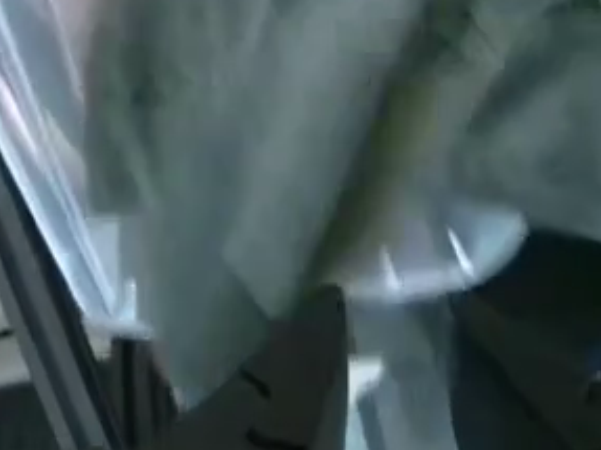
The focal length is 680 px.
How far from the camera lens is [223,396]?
7.0cm

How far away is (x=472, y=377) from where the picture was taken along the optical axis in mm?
87

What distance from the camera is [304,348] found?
0.269 ft

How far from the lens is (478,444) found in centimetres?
8.6

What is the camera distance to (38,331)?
12.42 inches

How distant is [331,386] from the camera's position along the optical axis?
7.4 centimetres

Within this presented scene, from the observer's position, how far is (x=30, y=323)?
314 millimetres

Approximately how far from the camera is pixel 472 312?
93 mm

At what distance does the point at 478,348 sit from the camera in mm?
84

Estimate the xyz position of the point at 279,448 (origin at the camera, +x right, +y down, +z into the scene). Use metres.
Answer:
(-0.002, 0.020, 0.061)

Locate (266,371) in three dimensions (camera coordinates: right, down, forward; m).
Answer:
(-0.004, 0.016, 0.076)
